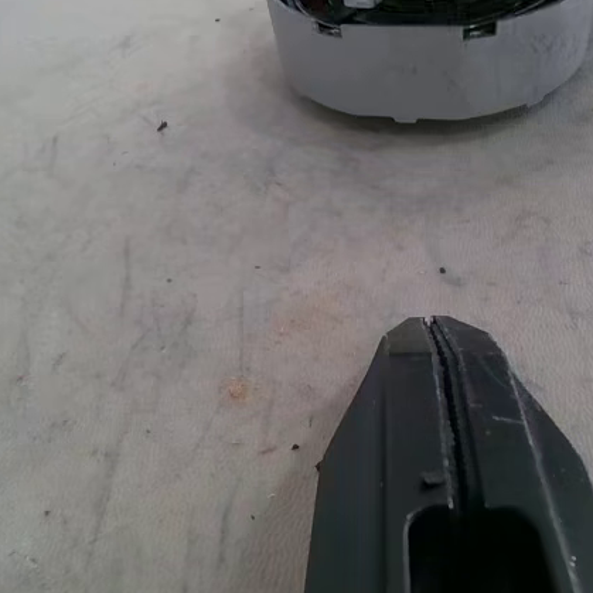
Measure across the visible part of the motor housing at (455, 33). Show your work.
Real size ≈ 7.7 cm
Edges: (273, 33), (590, 33)
Size in the image = 590 − 273 = 317 px
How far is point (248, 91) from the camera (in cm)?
15.3
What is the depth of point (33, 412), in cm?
9.2
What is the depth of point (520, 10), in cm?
12.0
